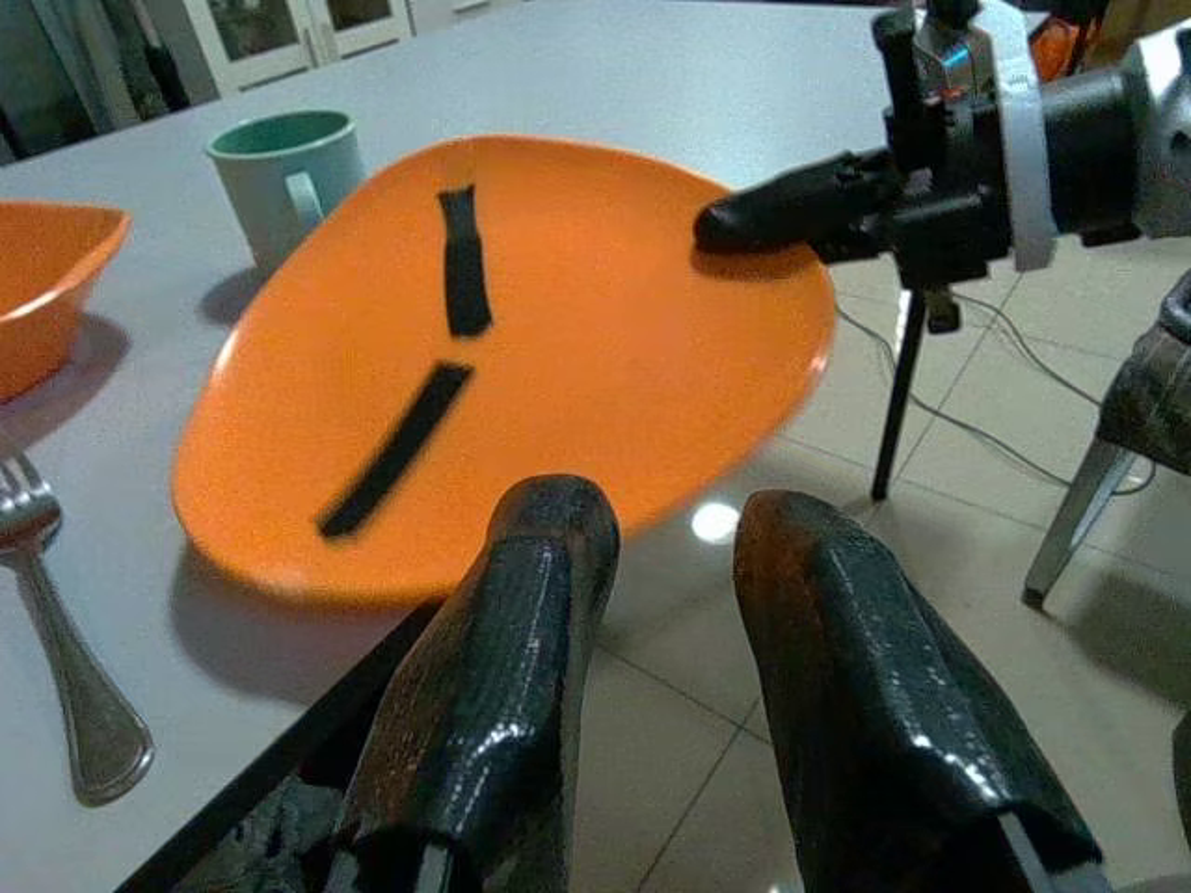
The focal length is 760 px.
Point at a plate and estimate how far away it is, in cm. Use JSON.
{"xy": [639, 361], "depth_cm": 26.9}
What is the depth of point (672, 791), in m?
0.84
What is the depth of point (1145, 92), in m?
0.21
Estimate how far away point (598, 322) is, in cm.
28.5
